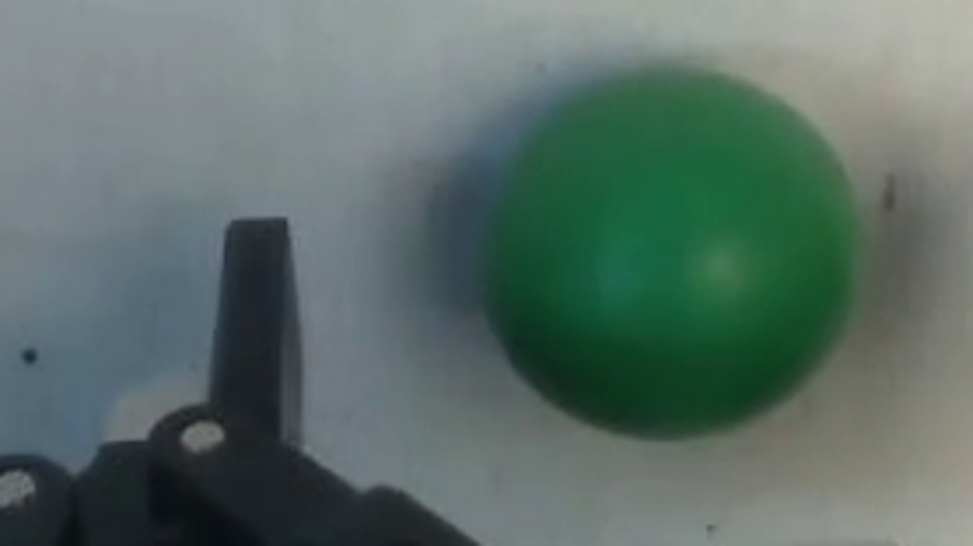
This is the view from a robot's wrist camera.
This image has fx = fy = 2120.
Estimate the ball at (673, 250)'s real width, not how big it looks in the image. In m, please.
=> 0.042 m.
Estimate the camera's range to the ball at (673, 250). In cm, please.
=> 22.9 cm.
